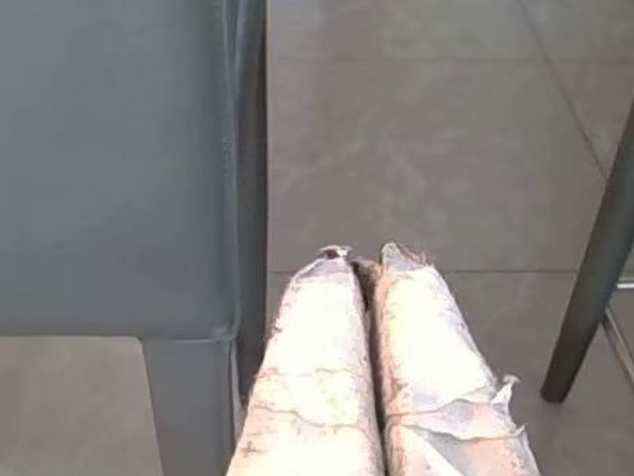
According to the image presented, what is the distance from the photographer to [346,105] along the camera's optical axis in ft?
5.418

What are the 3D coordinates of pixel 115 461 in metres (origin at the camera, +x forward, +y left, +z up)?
(1.006, 0.231, -0.255)

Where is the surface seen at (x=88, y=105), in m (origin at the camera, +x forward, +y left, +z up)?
(0.329, 0.082, 0.047)

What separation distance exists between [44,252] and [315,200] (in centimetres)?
105.7

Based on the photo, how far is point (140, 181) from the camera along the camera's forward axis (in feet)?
1.160

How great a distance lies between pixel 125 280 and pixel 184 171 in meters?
0.064

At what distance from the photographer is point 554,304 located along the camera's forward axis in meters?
1.263

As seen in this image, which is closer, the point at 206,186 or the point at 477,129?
the point at 206,186

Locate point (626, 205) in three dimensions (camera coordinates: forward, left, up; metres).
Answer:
(0.920, -0.306, 0.031)

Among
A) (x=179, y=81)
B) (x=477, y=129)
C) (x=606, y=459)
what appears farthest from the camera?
(x=477, y=129)

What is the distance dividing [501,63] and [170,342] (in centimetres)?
148.3

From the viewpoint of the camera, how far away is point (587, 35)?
189.5 centimetres

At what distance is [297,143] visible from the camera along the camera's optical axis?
1.549 metres

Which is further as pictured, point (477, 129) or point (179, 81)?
point (477, 129)

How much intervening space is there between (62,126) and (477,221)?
112.1 cm

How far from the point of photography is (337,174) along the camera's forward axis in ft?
4.881

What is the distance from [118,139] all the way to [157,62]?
0.036m

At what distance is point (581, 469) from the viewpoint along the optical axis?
104.0 cm

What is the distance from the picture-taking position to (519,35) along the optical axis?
6.185 feet

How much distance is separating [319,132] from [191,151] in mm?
1246

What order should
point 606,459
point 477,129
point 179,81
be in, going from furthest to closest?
point 477,129 > point 606,459 > point 179,81

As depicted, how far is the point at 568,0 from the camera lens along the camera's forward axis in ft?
6.602

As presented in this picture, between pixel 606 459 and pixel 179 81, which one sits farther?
pixel 606 459
